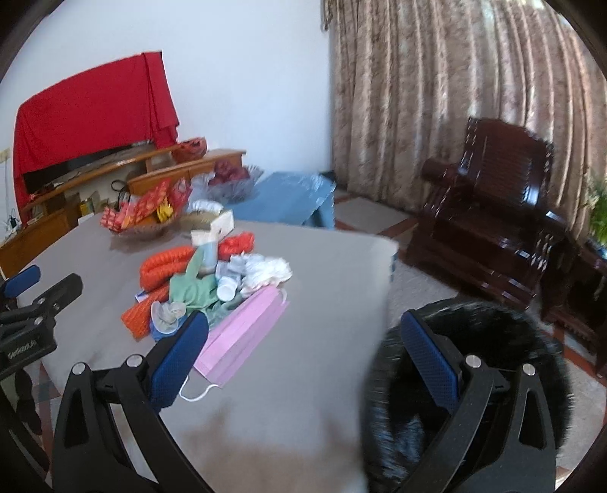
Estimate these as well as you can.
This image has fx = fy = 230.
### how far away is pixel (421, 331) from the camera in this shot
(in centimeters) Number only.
8.5

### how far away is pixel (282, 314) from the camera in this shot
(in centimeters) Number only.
34.0

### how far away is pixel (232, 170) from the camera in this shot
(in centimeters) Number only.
74.7

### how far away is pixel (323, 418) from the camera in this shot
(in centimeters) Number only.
20.2

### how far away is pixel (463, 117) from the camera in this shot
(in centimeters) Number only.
126.7

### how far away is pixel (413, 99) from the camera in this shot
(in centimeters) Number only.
152.3

